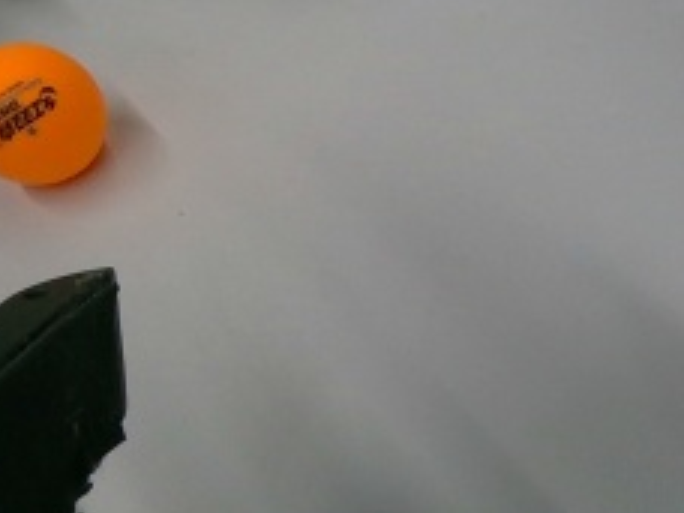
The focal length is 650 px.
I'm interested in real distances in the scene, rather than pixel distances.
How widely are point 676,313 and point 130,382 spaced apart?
0.441 ft

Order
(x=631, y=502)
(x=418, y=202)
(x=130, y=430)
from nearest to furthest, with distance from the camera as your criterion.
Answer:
(x=631, y=502), (x=130, y=430), (x=418, y=202)

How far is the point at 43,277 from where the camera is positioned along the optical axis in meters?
0.18

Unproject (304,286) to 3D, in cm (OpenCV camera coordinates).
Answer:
(-1.0, 0.8, 17.3)

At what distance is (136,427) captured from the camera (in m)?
0.16

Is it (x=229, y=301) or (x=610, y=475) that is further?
(x=229, y=301)

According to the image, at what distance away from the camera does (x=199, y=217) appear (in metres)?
0.19

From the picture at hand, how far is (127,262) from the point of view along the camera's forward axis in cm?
18.4

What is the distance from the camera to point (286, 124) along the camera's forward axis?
208 mm

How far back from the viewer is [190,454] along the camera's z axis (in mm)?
151

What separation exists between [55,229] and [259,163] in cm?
6.2

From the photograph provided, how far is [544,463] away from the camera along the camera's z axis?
0.14m

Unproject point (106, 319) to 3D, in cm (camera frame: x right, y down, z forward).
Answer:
(-2.6, 0.7, 7.4)

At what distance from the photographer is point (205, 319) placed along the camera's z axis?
0.559ft

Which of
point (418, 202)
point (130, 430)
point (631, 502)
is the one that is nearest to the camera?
point (631, 502)

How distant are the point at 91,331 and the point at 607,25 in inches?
8.19

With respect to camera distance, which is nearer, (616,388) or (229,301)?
(616,388)

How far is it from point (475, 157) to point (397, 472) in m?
0.09

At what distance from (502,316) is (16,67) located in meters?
0.14

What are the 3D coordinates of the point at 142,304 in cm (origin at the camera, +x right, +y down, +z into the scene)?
(-5.3, 1.3, 17.6)

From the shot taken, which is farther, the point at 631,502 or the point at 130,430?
the point at 130,430

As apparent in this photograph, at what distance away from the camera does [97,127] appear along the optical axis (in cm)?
19.1

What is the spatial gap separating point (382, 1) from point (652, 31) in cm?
9.6
